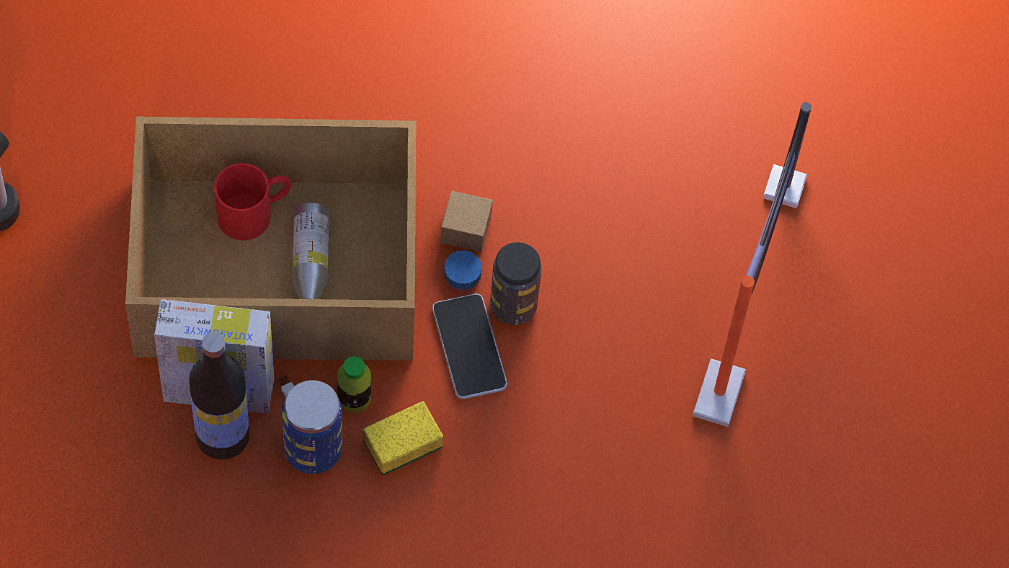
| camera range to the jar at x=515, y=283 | 13.6 feet |
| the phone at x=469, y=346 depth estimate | 13.9 feet |
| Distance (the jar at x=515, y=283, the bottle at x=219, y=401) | 1.5 feet |
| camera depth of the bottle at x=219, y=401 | 13.1 feet |
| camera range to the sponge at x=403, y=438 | 13.6 feet |
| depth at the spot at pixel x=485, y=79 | 14.6 feet |
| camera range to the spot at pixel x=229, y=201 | 14.2 feet |
